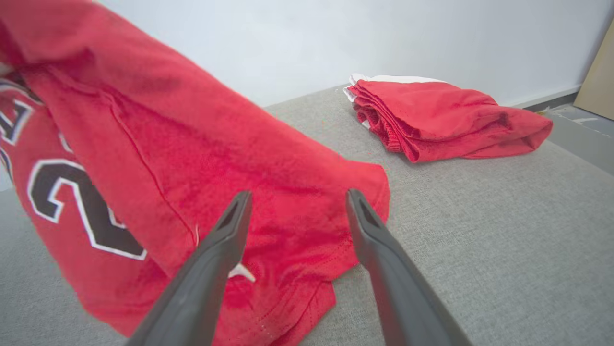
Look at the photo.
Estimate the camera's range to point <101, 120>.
151 millimeters
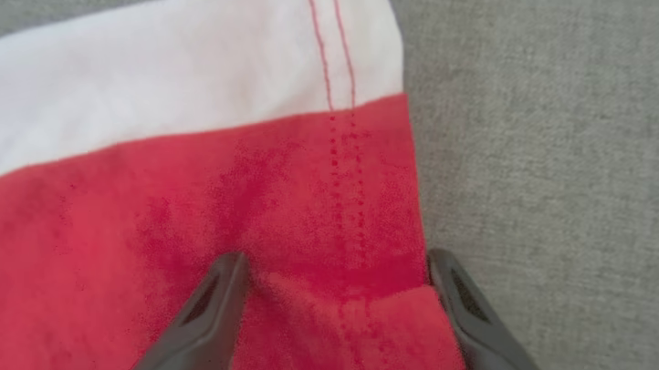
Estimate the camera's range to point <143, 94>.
111 millimeters
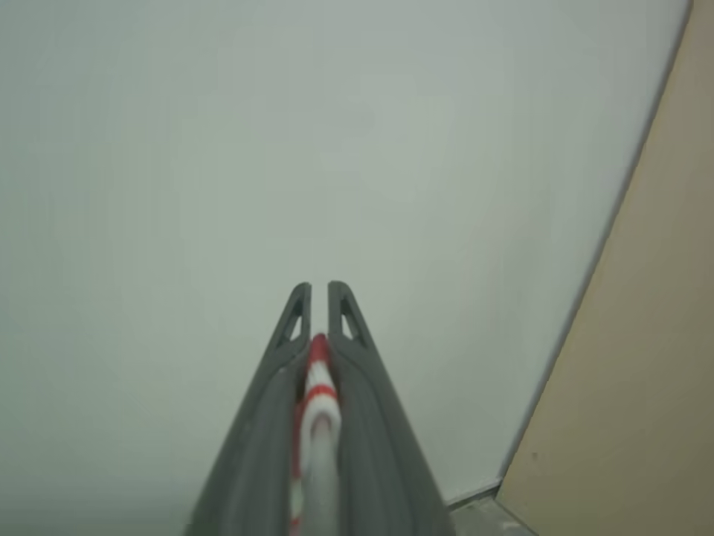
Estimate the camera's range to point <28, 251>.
314 millimeters
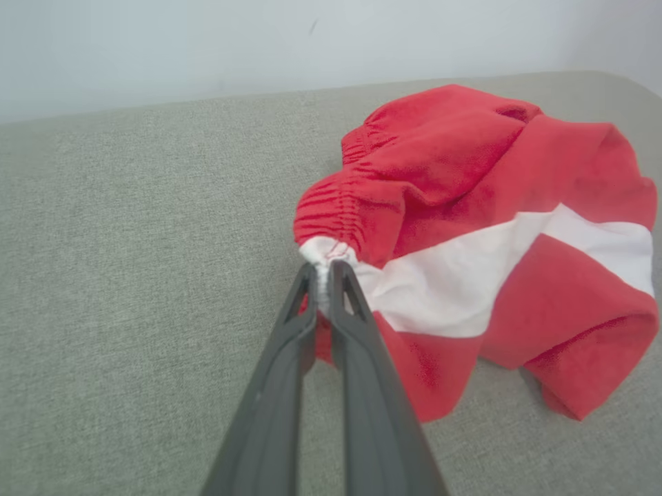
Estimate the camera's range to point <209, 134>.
258 millimeters
